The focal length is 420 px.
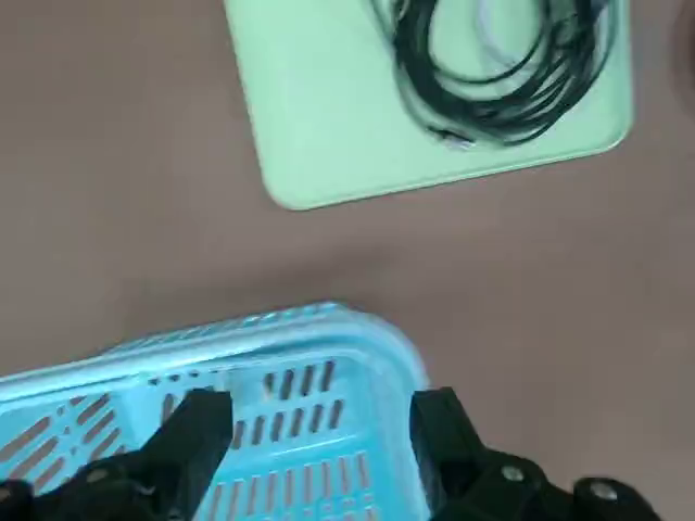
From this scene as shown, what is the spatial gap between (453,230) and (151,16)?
35.4 centimetres

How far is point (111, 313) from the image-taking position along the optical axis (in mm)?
425

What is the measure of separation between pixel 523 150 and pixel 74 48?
0.442m

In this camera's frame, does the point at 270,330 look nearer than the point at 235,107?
Yes

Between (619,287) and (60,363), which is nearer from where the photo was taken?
(60,363)

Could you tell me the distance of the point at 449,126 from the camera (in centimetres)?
42.1

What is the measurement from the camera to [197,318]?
0.434 meters

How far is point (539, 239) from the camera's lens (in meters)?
0.450

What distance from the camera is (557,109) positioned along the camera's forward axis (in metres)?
0.413

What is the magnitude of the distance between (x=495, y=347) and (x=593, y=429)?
0.167 m

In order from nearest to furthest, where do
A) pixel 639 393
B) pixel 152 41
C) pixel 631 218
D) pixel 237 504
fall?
pixel 152 41 → pixel 237 504 → pixel 631 218 → pixel 639 393

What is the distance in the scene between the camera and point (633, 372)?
48.8 cm

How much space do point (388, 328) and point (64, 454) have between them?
30.1cm

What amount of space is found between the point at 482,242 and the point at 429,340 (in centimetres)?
12.0

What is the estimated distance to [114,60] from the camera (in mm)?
386

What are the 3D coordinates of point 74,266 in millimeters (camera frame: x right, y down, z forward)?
(-275, 1, 415)

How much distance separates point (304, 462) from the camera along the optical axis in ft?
1.492

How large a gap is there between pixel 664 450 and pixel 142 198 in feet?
2.180

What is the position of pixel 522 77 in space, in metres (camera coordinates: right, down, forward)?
(0.172, -0.188, 0.417)

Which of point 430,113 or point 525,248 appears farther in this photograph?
point 525,248

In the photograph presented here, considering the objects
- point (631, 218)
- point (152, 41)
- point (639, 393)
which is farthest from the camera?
point (639, 393)

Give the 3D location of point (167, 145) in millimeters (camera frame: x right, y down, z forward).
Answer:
(-177, -115, 403)

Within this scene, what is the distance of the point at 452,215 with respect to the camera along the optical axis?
438 mm
